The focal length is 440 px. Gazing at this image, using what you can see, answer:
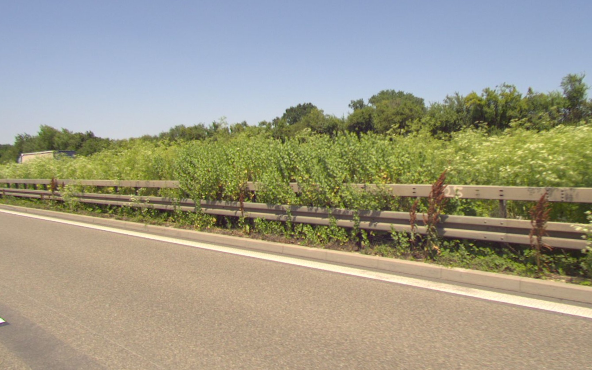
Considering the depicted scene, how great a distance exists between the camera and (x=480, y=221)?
589cm

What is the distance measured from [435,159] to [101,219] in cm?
998

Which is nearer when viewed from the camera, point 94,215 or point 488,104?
point 94,215

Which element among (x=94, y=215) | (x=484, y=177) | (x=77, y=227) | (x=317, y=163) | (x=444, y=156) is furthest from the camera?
(x=94, y=215)

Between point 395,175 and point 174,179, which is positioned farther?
point 174,179

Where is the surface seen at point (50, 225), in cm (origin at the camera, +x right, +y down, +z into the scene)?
(-695, 110, 1304)

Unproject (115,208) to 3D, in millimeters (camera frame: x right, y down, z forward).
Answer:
(-5677, 708, 14301)

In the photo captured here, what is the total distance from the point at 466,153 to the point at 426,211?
2.01 m

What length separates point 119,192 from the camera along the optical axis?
45.4 ft

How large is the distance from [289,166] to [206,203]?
259 centimetres

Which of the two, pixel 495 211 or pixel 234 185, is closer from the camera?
pixel 495 211

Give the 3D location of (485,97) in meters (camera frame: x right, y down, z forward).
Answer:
(13.76, -6.15, 31.12)

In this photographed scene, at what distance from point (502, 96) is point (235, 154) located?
27.5 meters

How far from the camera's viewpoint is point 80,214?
48.1 feet

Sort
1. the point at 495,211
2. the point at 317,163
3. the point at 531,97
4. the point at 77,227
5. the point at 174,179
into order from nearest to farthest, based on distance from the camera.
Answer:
the point at 495,211 → the point at 317,163 → the point at 174,179 → the point at 77,227 → the point at 531,97

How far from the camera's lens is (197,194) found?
434 inches

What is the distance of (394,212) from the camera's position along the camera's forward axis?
22.5 feet

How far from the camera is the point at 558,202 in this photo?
5825mm

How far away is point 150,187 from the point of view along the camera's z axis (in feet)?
41.0

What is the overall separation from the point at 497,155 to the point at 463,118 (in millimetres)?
29597

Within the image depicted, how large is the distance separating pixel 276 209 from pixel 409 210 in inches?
105

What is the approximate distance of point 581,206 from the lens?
552 centimetres

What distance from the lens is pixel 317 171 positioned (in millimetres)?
7770
